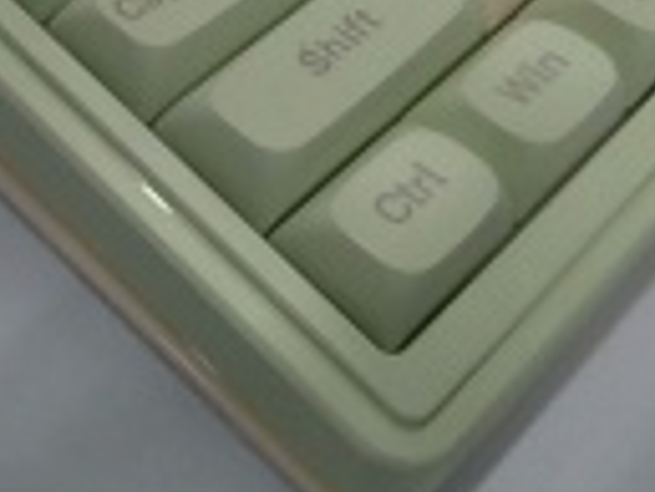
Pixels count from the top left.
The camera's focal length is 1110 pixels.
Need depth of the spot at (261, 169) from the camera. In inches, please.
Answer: 4.8
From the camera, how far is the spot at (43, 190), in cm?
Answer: 13.4
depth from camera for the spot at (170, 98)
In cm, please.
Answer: 12.7
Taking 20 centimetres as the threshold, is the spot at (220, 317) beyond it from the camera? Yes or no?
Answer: no
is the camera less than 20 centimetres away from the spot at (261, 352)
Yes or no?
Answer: yes
